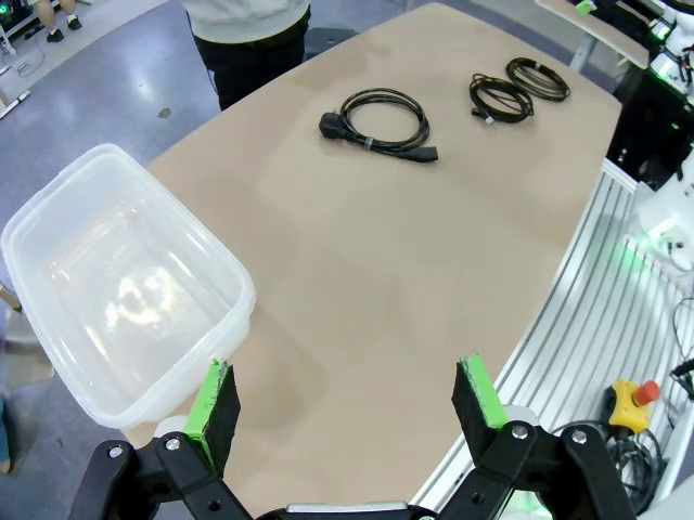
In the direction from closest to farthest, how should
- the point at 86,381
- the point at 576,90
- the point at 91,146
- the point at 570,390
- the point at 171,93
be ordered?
the point at 86,381 < the point at 570,390 < the point at 576,90 < the point at 91,146 < the point at 171,93

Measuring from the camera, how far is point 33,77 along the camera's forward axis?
6.751ft

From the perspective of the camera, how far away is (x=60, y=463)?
105.6 cm

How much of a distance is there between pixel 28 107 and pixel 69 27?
107.5 centimetres

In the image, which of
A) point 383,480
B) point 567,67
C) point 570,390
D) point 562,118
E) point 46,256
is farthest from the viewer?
point 567,67

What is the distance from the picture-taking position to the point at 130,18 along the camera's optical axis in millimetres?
2413

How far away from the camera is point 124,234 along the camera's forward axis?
19.26 inches

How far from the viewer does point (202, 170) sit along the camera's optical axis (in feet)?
1.859

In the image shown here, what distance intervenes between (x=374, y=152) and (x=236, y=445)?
46.4 cm

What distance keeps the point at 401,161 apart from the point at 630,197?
2.247ft

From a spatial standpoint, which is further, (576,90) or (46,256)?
(576,90)

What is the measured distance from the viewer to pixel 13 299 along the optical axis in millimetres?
1255

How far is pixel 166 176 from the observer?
559mm

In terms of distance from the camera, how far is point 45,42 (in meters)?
2.310

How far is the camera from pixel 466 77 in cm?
73.3

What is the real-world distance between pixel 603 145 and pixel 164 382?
87.3 cm

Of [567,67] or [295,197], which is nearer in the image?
[295,197]

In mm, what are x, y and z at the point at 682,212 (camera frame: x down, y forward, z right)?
(-123, 642, 751)

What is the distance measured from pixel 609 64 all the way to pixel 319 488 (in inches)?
135.06

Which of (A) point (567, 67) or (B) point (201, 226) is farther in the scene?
(A) point (567, 67)

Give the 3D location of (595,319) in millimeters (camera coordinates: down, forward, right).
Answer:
(100, 651, 481)

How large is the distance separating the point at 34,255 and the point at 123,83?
7.222ft

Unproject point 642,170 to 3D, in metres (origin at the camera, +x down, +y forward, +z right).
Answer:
(-0.556, 1.751, 1.693)
